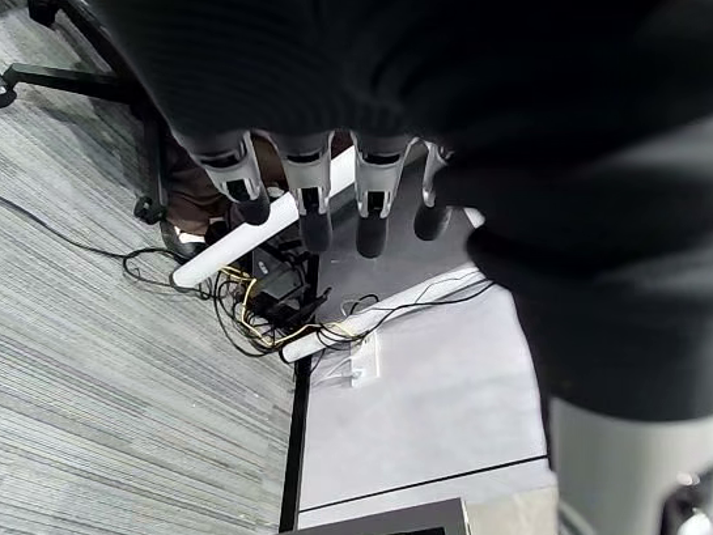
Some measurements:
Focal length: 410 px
- How far into the scene is the spot at pixel <243, 344>, counting from the camera?
- ~97.7 centimetres
- What is the depth value of the spot at pixel <113, 200>?
- ~84.7 centimetres
- Work out how far the spot at pixel <317, 348> is from the camera's viewpoint.
- ~102.9 centimetres
- I'd like the distance from the camera to the spot at pixel <134, 310>.
- ~77.4 centimetres
- More than 40 centimetres between the camera and the spot at pixel <127, 165>?
- Yes
- For my depth test, please say which of the spot at pixel <135, 381> and the spot at pixel <580, 391> is the farther object.
- The spot at pixel <135, 381>
- What's the spatial distance between the spot at pixel <135, 381> and the spot at pixel <243, 344>?
- ~29.1 centimetres
